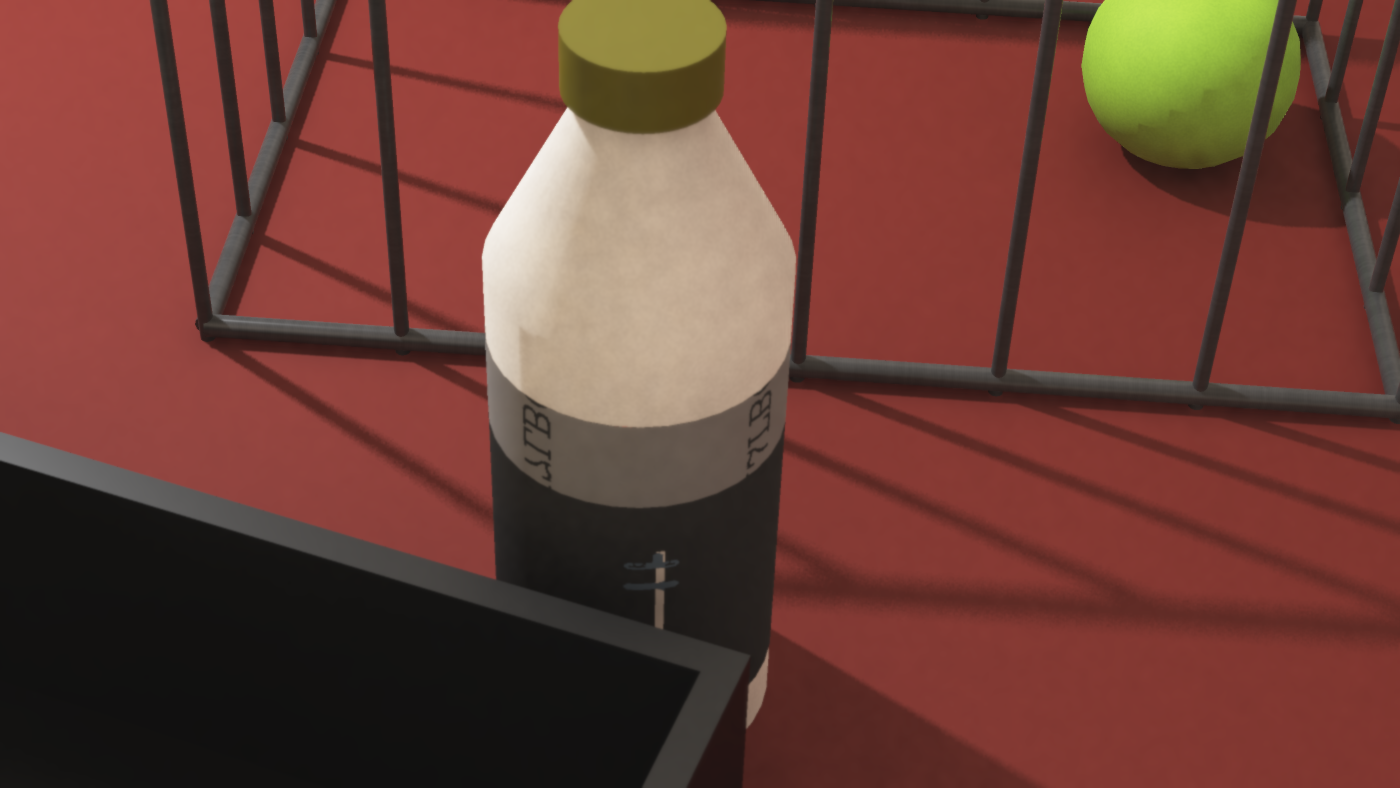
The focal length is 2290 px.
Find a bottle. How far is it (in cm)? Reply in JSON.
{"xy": [641, 341], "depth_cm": 41.9}
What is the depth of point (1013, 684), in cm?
52.2
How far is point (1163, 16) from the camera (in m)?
0.640
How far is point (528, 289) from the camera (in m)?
0.425
